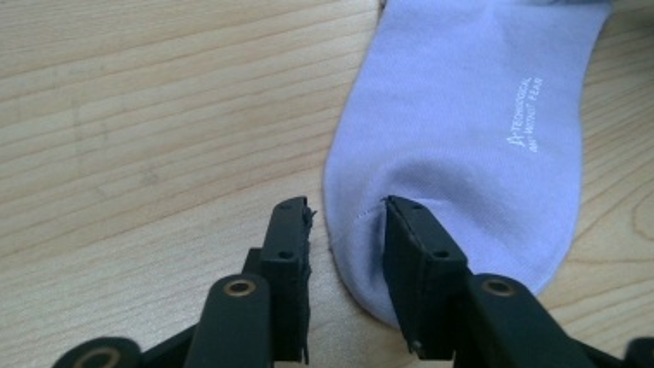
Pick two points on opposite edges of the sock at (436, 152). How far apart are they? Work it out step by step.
Physical size: about 7.7 cm
Endpoints: (335, 136), (580, 176)
Size in the image = sqrt((580 - 335)^2 + (176 - 136)^2) = 248 px
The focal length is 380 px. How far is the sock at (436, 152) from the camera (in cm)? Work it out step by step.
Depth = focal length * physical size / size in the image = 380 * 7.7 / 248 = 11.8 cm
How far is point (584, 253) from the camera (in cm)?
11.8
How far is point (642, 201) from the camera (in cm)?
12.7
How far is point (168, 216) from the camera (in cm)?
11.7
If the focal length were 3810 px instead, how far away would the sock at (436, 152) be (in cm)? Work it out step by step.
Depth = focal length * physical size / size in the image = 3810 * 7.7 / 248 = 118.3 cm
